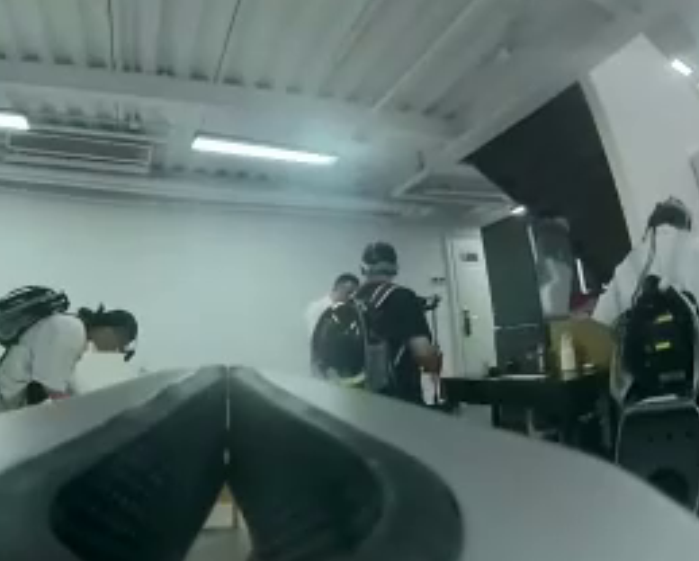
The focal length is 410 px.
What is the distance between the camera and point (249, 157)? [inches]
143.3 inches or so.

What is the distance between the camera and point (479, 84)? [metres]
2.880 metres or so.

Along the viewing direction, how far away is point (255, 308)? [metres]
It's roughly 3.875 metres from the lens.

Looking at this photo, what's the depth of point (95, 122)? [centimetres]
Close to 265.8 centimetres.

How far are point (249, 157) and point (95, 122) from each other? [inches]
Approximately 58.4 inches.

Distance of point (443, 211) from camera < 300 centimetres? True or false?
false

